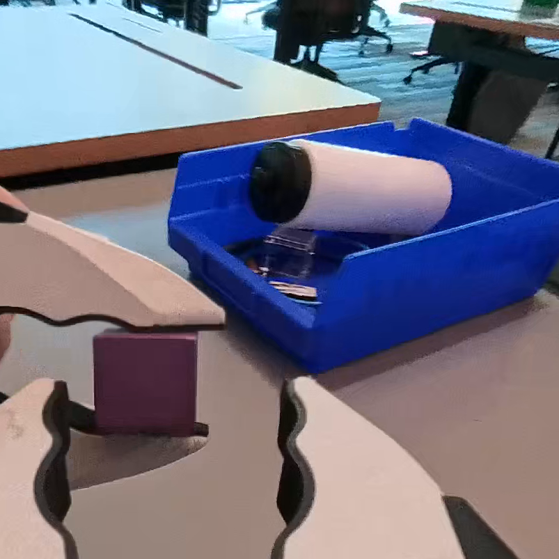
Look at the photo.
Can you estimate how far the cube at (143, 381) is from the blue bin at (431, 270)?
[A] 1536mm [B] 3286mm [C] 718mm [D] 335mm
=> D
I want the one farther from the camera, the cube at (143, 381) or the white roll at (352, 184).
[A] the cube [B] the white roll
=> B
Tell me how far into the scene the blue bin at (431, 270) sits, measured from the camera.
[A] 4420mm [B] 2045mm [C] 438mm [D] 946mm
=> C
Does the gap between the lens and point (291, 505) exceed 160mm?
[A] No [B] Yes
=> A
Which is nearest the camera out of the grey table at (518, 473) and point (198, 183)?
[A] point (198, 183) [B] the grey table at (518, 473)
=> B
How far into the scene is point (124, 73), counting from the camera?
[A] 1750mm [B] 1054mm
=> B
In this picture, how far from the camera is point (205, 272)?
[A] 769mm [B] 317mm [C] 204mm [D] 494mm
=> D
